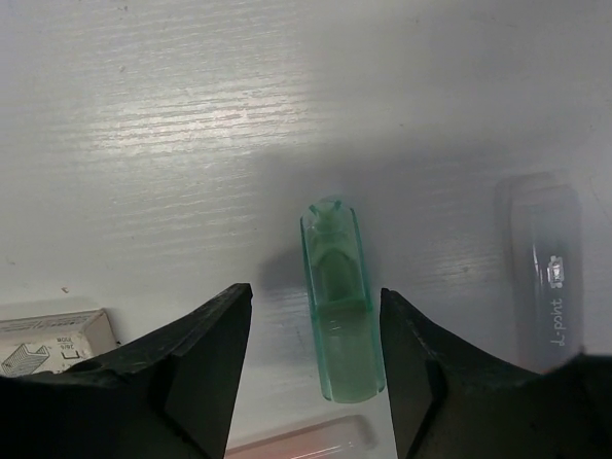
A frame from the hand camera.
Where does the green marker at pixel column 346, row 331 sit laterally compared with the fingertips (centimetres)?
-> Right 1.2 centimeters
